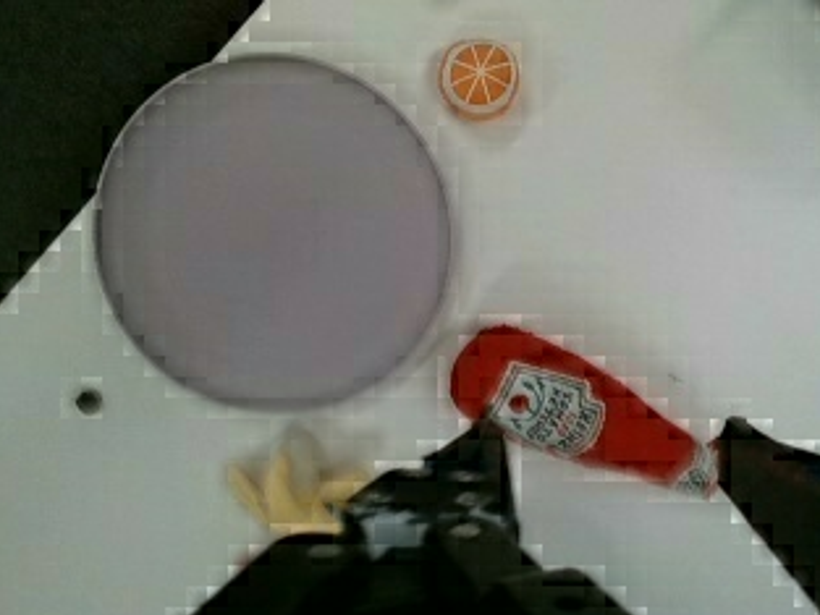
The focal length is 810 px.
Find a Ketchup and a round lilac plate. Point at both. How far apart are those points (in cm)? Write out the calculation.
Ketchup: at (575, 420), depth ≈ 53.9 cm
Round lilac plate: at (273, 228), depth ≈ 55.7 cm
Offset across the image ≈ 24.2 cm
Depth offset = 55.7 - 53.9 = 1.8 cm
Straight-line distance = √(offset across the image² + depth offset²) = √(24.2² + 1.8²) = 24.3 cm
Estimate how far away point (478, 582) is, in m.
0.093
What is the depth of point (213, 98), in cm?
54.4
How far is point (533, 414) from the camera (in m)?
0.538
